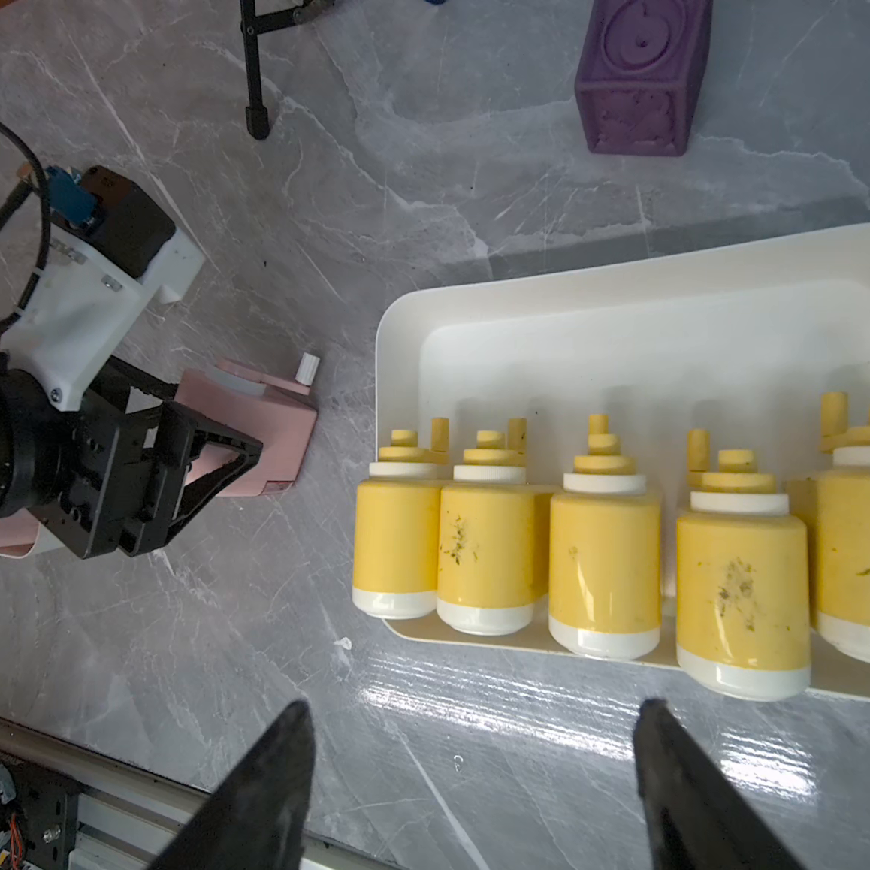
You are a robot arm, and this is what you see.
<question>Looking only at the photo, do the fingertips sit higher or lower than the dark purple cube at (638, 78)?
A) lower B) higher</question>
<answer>A</answer>
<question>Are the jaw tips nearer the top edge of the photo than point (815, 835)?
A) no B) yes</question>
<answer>B</answer>
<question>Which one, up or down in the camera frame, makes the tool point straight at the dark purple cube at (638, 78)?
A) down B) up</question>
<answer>B</answer>
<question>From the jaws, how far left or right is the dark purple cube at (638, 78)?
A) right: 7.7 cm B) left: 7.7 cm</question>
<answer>A</answer>
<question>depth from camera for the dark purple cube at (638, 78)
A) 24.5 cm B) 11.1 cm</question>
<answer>A</answer>
